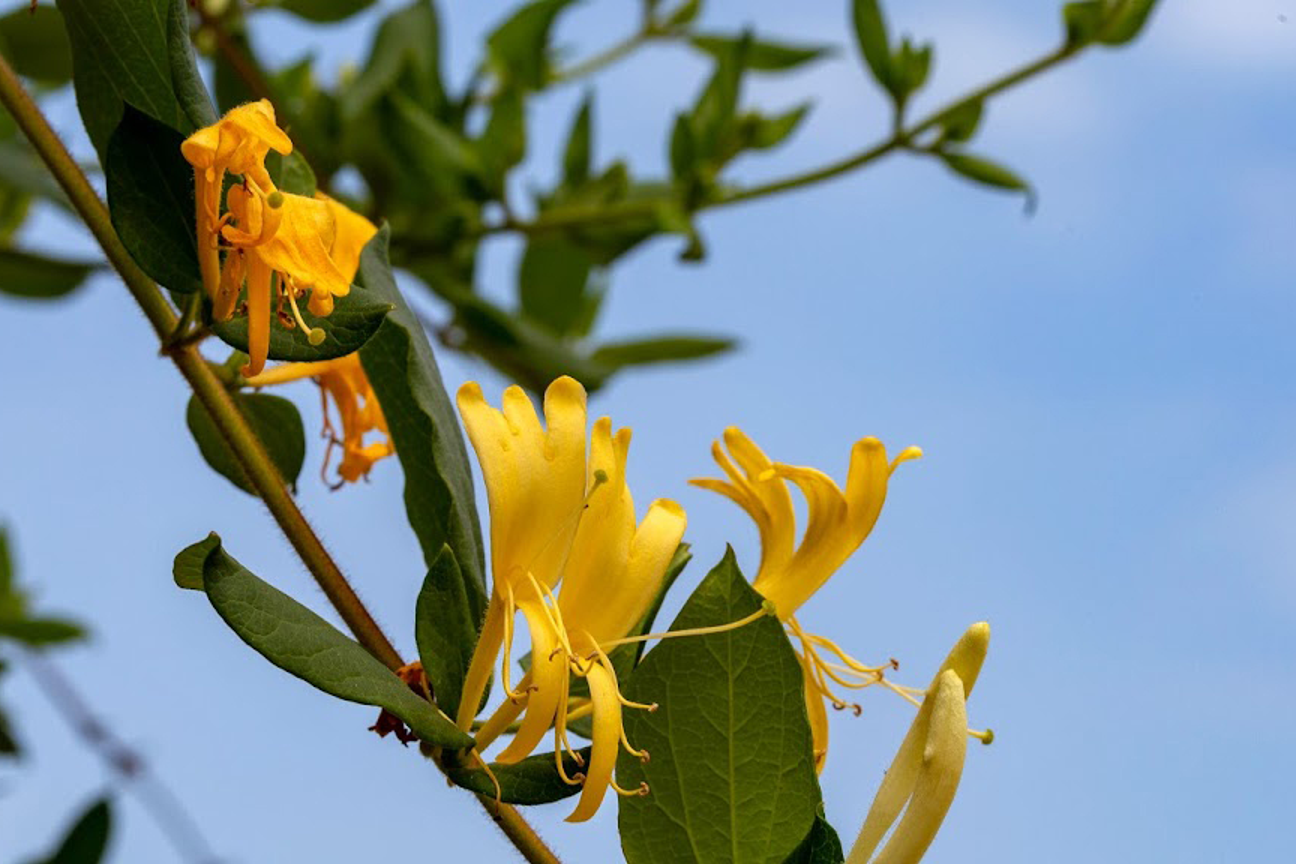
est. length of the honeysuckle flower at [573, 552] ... 46 millimetres.
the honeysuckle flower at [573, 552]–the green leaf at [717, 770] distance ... 28 millimetres.
